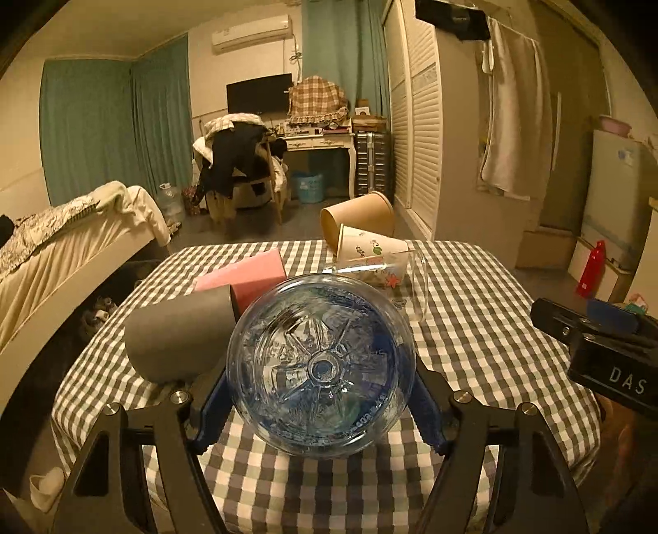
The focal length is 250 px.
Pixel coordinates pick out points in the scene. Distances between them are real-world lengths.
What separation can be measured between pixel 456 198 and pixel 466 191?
70mm

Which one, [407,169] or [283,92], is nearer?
[407,169]

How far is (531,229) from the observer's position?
112.3cm

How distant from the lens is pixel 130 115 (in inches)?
86.10

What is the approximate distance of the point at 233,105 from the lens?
2.220 m

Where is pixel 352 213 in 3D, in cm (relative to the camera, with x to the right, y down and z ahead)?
(4.6, -9.0, 33.4)

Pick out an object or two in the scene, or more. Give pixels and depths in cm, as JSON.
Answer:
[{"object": "grey cylindrical cup", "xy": [177, 336], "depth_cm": 16.8}]

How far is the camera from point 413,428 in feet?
0.495

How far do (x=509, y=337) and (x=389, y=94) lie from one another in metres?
2.743

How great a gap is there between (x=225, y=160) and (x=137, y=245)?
767mm

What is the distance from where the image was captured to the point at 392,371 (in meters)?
0.087

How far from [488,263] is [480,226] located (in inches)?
41.45

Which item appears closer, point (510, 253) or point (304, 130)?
point (510, 253)

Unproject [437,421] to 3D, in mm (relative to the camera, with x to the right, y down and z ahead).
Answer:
(37, 45, 64)

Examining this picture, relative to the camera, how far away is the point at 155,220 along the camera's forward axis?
130.1 centimetres

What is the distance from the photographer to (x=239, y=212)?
2453 mm

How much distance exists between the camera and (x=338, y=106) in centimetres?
209.9

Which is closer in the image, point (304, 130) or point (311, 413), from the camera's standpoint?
point (311, 413)
